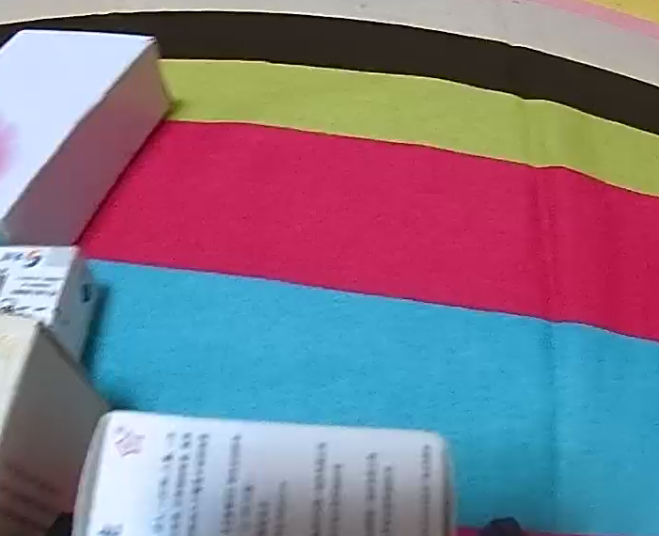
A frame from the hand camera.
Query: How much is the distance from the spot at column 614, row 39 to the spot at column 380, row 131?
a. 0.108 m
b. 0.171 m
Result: b
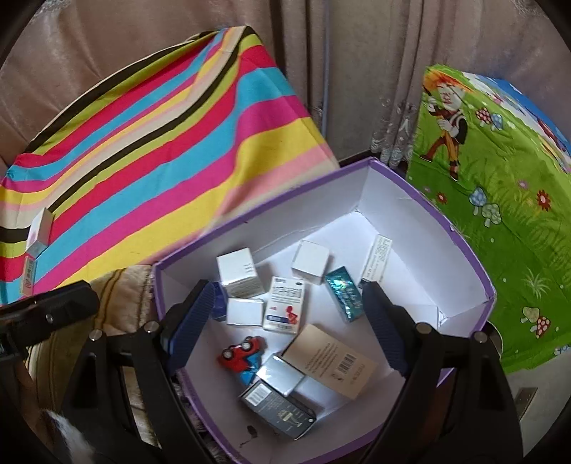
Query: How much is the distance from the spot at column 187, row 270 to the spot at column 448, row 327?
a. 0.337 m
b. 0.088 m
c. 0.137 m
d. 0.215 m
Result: a
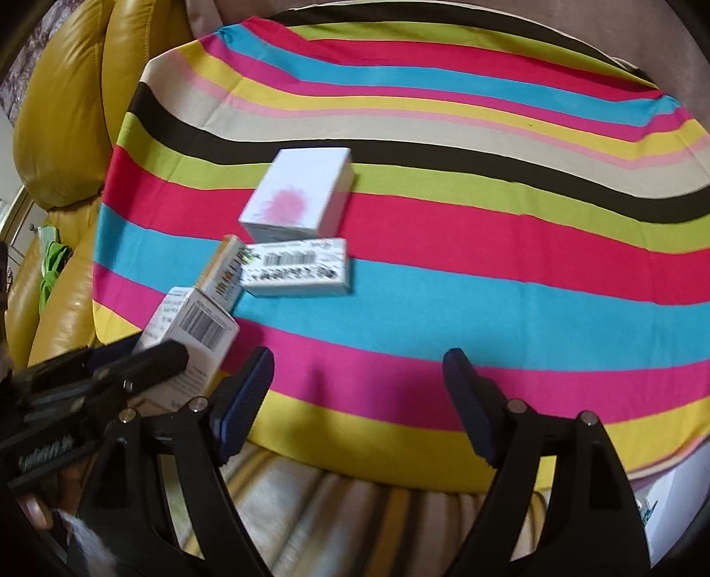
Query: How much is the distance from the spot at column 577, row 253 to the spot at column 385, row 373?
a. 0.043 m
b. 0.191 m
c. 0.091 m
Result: b
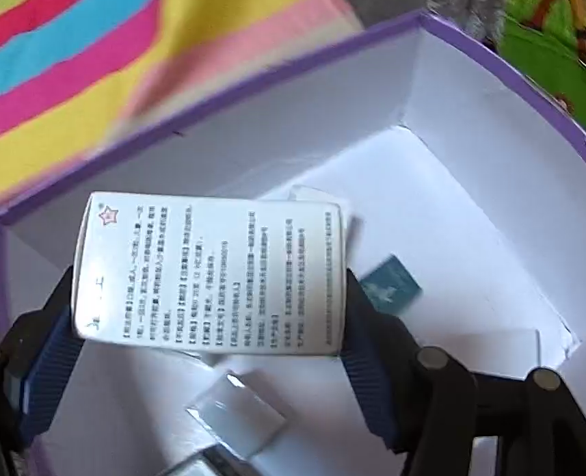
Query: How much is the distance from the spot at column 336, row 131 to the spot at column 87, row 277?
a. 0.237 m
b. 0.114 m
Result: a
